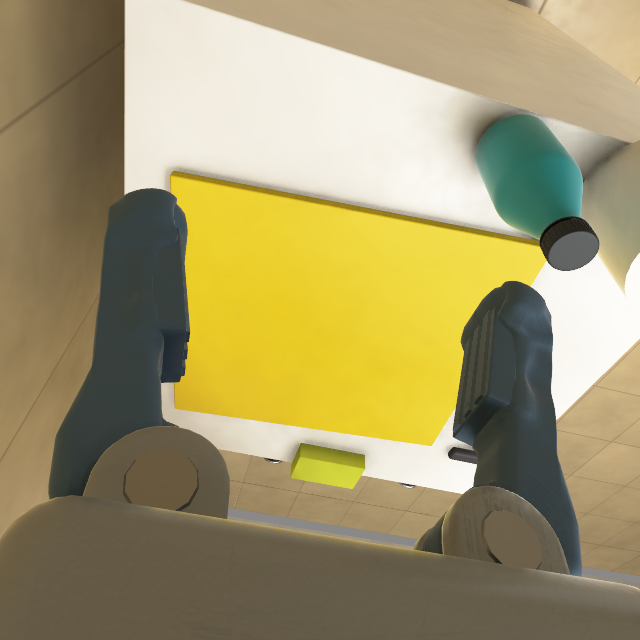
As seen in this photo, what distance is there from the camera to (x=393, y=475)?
80.8cm

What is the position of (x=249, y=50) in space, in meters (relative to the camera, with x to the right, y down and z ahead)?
(-0.056, -0.214, 0.388)

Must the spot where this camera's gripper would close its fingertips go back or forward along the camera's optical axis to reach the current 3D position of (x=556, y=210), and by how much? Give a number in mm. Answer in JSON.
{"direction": "forward", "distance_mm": 206}

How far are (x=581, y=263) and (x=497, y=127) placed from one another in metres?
0.153

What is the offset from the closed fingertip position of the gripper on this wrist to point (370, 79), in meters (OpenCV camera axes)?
(0.037, -0.184, 0.276)

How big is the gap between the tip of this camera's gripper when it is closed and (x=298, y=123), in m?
0.343

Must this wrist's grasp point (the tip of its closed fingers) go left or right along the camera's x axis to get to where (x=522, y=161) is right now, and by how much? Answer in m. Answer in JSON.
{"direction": "right", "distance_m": 0.144}

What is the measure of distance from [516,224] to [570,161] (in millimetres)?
56

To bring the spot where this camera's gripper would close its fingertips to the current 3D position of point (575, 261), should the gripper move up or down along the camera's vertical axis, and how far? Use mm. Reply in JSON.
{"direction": "up", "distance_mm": 26}

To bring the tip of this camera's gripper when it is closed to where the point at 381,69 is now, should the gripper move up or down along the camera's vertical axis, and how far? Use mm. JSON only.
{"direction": "up", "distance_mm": 190}

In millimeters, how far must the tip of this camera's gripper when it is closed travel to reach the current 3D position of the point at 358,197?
365

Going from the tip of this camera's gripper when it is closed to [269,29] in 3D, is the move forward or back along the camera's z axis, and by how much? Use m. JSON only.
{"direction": "forward", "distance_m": 0.255}

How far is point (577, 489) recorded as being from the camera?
7.966ft

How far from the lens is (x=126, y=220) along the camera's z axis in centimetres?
9.8

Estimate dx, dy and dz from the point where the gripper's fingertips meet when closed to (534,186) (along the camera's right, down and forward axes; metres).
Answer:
(0.147, -0.082, 0.221)

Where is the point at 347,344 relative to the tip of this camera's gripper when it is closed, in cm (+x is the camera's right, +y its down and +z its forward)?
(2.9, 4.2, 46.6)

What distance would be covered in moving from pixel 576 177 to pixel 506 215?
0.171 feet

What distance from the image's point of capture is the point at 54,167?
678 millimetres

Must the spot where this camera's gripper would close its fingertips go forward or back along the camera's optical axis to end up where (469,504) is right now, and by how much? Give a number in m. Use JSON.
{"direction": "back", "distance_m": 0.049}

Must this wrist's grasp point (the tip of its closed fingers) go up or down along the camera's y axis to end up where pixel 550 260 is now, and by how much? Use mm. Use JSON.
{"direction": "up", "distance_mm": 27}
